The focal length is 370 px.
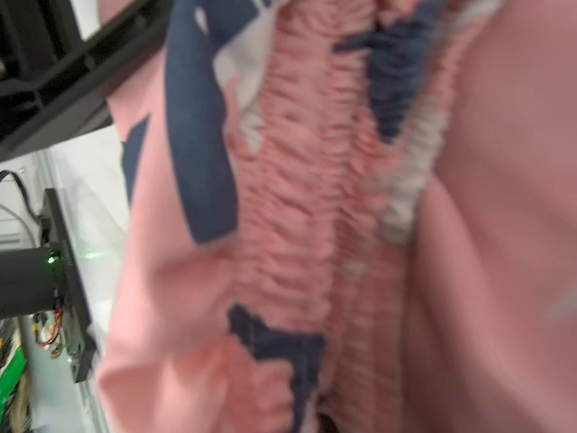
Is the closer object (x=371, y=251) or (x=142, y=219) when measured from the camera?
(x=142, y=219)

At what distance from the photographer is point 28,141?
92 millimetres

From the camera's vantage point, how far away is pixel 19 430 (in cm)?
61.7

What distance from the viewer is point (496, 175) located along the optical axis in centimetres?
7.6

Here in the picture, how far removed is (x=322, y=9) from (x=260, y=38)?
1.3cm

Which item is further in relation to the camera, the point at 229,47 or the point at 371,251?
the point at 371,251

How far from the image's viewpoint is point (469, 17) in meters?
0.07

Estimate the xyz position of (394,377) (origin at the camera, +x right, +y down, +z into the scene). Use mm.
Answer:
(25, 36, 93)

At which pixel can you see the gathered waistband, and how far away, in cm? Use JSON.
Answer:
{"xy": [324, 151], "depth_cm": 7.2}

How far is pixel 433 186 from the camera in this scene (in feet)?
0.27

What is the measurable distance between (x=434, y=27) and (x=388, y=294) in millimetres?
52

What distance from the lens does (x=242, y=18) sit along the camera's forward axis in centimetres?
6.1

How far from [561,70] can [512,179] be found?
18mm

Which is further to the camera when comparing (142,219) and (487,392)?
(487,392)

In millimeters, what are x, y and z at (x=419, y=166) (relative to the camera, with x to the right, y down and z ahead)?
(26, -9, 81)

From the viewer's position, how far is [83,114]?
95mm

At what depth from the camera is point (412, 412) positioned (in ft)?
0.30

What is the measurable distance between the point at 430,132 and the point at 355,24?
25 mm
